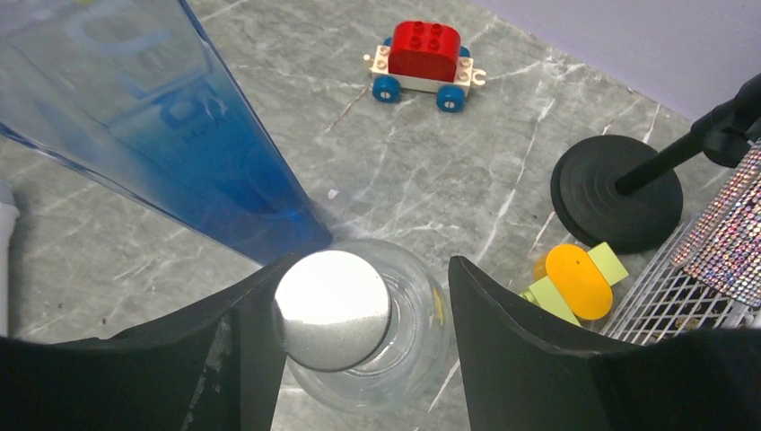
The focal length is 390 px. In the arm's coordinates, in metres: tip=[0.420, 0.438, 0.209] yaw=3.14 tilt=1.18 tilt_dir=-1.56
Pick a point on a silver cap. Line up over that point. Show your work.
Silver cap: at (332, 309)
Going straight down, the gripper lands at: (388, 304)
Gap right in the picture ≈ -0.008 m
Gap up in the picture ≈ -0.021 m
Picture right, in the arm's axes = (cos(yaw), sin(yaw)) = (cos(3.14), sin(3.14)) = (-1.000, 0.002)
Picture up, in the arm's axes = (-sin(yaw), cos(yaw)) = (-0.002, -1.000)
Move = gap right × picture right + gap up × picture up = -0.008 × (-1.000, 0.002) + (-0.021) × (-0.002, -1.000) = (0.008, 0.021) m
Target = tip + move = (0.420, 0.438) + (0.008, 0.021) = (0.428, 0.459) m
Distance to move = √(0.008² + 0.021²) = 0.022 m
Lined up already (within 0.02 m)? 0.022 ≥ 0.02, so no
